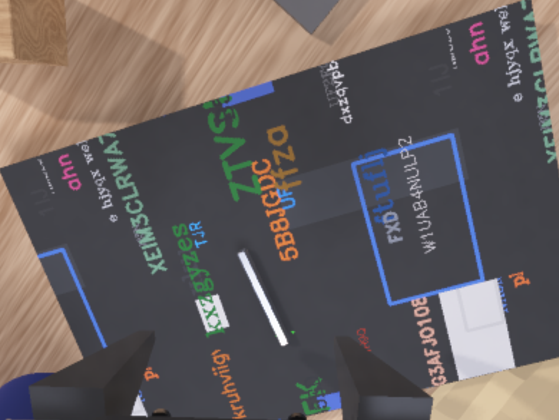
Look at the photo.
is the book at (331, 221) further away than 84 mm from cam Yes
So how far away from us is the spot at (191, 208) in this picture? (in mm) ~205 mm
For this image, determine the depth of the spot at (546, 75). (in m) ~0.199 m
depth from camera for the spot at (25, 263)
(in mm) ~227 mm
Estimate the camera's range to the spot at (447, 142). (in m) ~0.194 m
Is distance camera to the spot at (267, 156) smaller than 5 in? No
